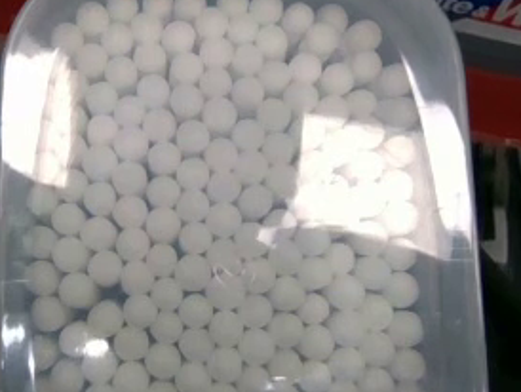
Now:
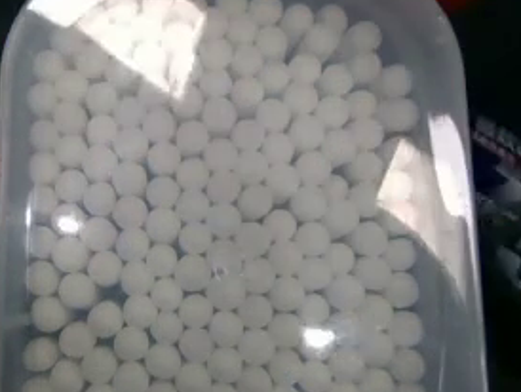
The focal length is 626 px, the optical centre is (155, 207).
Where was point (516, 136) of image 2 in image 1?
out of view
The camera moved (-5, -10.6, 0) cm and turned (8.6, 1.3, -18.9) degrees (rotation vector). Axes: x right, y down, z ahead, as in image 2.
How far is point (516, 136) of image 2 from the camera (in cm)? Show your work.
Match in image 1: out of view, so can't triangulate
Depth ≈ 34.0 cm
